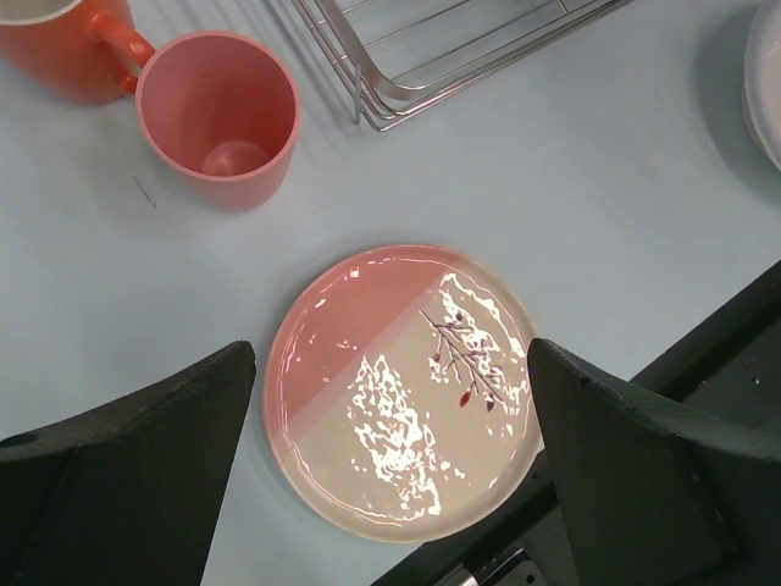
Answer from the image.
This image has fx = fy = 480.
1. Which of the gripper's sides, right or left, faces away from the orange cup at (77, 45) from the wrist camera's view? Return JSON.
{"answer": "right"}
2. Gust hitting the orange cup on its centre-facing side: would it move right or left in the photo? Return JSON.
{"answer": "left"}
